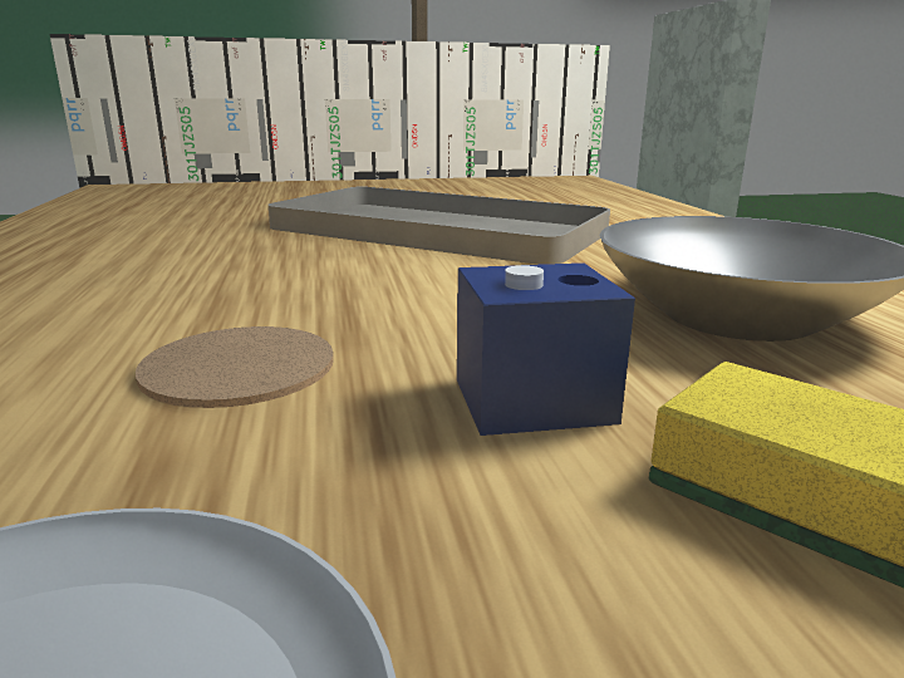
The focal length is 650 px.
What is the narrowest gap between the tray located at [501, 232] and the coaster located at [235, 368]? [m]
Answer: approximately 0.222m
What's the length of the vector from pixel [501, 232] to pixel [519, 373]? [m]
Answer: approximately 0.295m
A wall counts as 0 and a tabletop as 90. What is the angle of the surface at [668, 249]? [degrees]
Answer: approximately 44°
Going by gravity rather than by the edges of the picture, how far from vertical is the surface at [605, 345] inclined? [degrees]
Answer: approximately 0°
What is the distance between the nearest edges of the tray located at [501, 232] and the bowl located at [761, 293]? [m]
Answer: approximately 0.074m
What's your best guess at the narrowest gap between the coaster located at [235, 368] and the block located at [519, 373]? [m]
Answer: approximately 0.064m
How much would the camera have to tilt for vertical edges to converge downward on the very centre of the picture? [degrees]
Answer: approximately 69°
